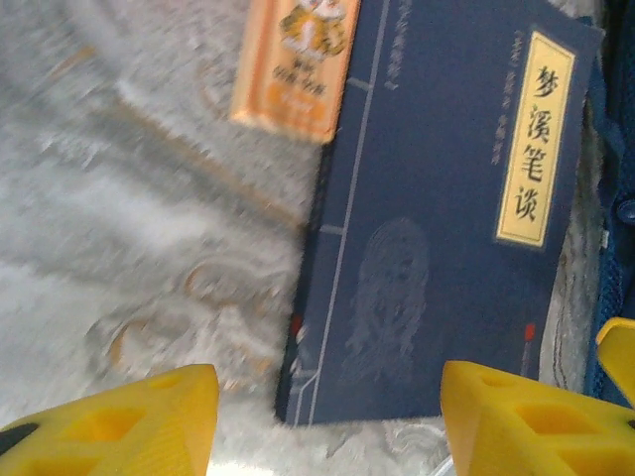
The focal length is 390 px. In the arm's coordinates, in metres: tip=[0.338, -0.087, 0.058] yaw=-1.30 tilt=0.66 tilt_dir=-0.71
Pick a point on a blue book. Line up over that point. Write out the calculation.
Blue book: pixel (444, 192)
Where the gripper would land: (257, 334)
Offset right in the image ≈ 0.075 m
Offset up in the image ≈ 0.048 m
Image right, in the arm's axes = (cos(yaw), sin(yaw)) = (cos(-1.30), sin(-1.30)) = (0.267, -0.964)
Image up, in the arm's axes = (-sin(yaw), cos(yaw)) = (0.964, 0.267)
Move = offset right × image right + offset up × image up = 0.075 × (0.267, -0.964) + 0.048 × (0.964, 0.267) = (0.066, -0.059) m
Target = tip + move = (0.338, -0.087) + (0.066, -0.059) = (0.404, -0.146) m
Distance to move = √(0.066² + (-0.059)²) = 0.089 m
Lined up already (within 0.02 m)? 0.089 ≥ 0.02, so no
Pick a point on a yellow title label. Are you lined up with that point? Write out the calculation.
Yellow title label: pixel (526, 207)
Where the gripper would land: (257, 334)
Offset right in the image ≈ 0.126 m
Offset up in the image ≈ 0.041 m
Image right, in the arm's axes = (cos(yaw), sin(yaw)) = (cos(-1.30), sin(-1.30)) = (0.267, -0.964)
Image up, in the arm's axes = (-sin(yaw), cos(yaw)) = (0.964, 0.267)
Move = offset right × image right + offset up × image up = 0.126 × (0.267, -0.964) + 0.041 × (0.964, 0.267) = (0.073, -0.111) m
Target = tip + move = (0.338, -0.087) + (0.073, -0.111) = (0.411, -0.198) m
Distance to move = √(0.073² + (-0.111)²) = 0.133 m
Lined up (within 0.02 m)? 0.133 ≥ 0.02, so no
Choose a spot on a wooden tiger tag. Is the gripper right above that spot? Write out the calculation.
Wooden tiger tag: pixel (299, 40)
Where the gripper would land: (257, 334)
Offset right in the image ≈ 0.007 m
Offset up in the image ≈ 0.089 m
Image right, in the arm's axes = (cos(yaw), sin(yaw)) = (cos(-1.30), sin(-1.30)) = (0.267, -0.964)
Image up, in the arm's axes = (-sin(yaw), cos(yaw)) = (0.964, 0.267)
Move = offset right × image right + offset up × image up = 0.007 × (0.267, -0.964) + 0.089 × (0.964, 0.267) = (0.088, 0.017) m
Target = tip + move = (0.338, -0.087) + (0.088, 0.017) = (0.426, -0.070) m
Distance to move = √(0.088² + 0.017²) = 0.090 m
Lined up (within 0.02 m)? 0.090 ≥ 0.02, so no
